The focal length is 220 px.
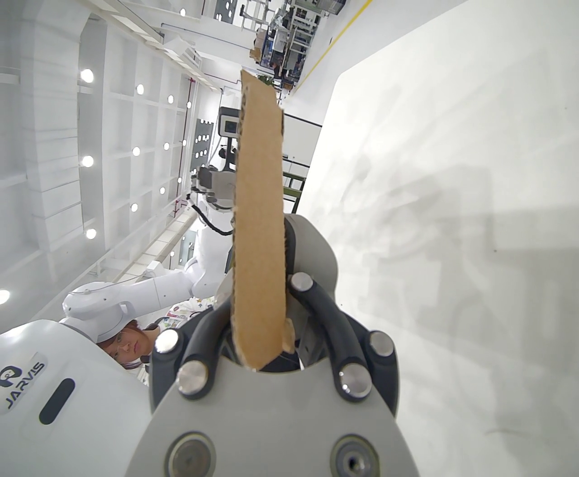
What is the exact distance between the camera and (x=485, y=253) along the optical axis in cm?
14.2

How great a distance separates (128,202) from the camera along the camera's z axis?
5103 millimetres

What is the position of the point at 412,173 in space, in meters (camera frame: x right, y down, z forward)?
(0.143, -0.058, 0.233)

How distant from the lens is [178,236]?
603.3 cm

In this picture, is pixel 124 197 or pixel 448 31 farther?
pixel 124 197

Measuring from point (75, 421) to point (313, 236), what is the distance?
0.478 m

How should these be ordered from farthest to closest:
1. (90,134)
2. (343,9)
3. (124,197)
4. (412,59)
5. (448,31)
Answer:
(124,197), (90,134), (343,9), (412,59), (448,31)

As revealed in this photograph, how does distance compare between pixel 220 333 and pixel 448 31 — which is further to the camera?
pixel 448 31

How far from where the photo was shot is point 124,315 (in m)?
0.534

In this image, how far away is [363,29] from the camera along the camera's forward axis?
6.775 ft

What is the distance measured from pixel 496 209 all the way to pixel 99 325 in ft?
2.340

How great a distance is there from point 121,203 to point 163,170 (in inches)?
64.01

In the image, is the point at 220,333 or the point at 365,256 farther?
the point at 365,256

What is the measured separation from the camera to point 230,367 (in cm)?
6.0

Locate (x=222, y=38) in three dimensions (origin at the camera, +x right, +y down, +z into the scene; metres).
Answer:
(-1.422, -4.438, 4.906)

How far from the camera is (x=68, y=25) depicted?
2.878 meters

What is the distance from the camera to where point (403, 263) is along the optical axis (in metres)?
0.220

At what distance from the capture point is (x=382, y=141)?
304mm

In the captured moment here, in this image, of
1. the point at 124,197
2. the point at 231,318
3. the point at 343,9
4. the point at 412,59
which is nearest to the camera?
the point at 231,318

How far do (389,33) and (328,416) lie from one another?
2.308 meters

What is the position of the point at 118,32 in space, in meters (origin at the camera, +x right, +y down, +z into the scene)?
(-3.060, -3.591, 3.662)

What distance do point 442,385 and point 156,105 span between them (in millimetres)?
6704

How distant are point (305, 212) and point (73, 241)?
17.571 ft
